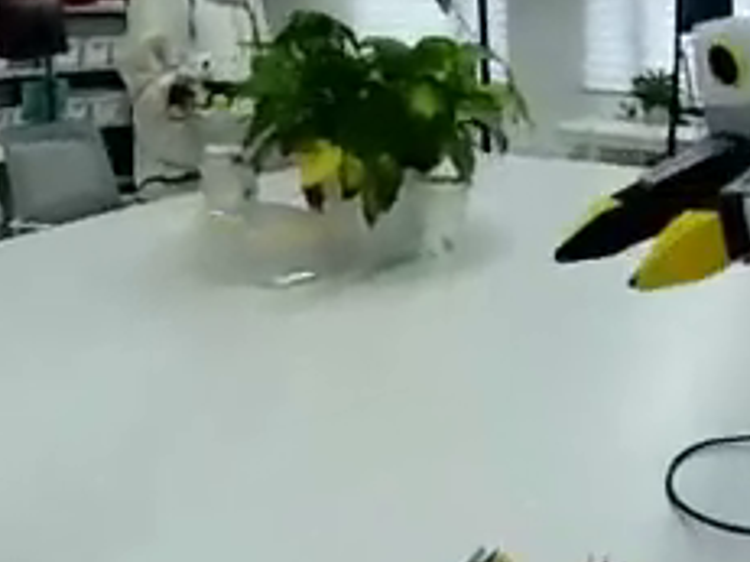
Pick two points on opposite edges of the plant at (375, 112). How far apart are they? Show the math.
Actual size: about 31.0 cm
Endpoints: (256, 55), (476, 160)
Size in the image = sqrt((476 - 256)^2 + (160 - 55)^2) = 244 px
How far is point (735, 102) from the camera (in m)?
0.29
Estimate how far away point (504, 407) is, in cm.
49.7
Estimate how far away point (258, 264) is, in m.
0.84
